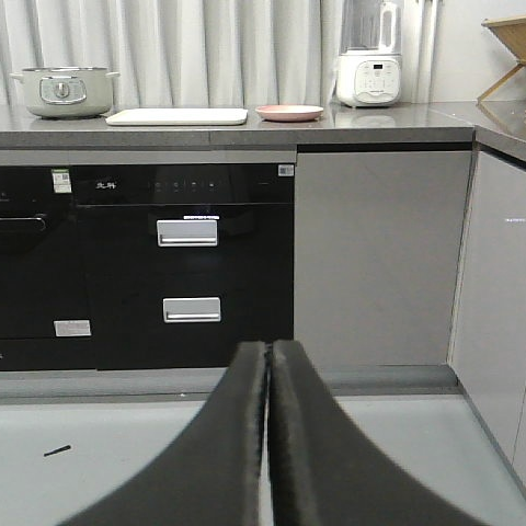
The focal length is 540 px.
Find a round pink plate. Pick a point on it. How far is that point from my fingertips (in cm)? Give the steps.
Where the fingertips would meet: pixel (273, 382), depth ~ 12.0 cm
Round pink plate: pixel (284, 115), depth ~ 148.1 cm
Ahead = object depth - fingertip depth = 148.1 - 12.0 = 136.1 cm
Right of the fingertips ~ 3.1 cm
Down from the fingertips ~ -38.7 cm
Distance = sqrt(ahead**2 + right**2 + down**2) = sqrt(136.1**2 + 3.1**2 + (-38.7)**2) = 141.5 cm
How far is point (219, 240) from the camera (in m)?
1.498
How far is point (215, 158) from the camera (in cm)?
141.5
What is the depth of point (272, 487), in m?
0.107
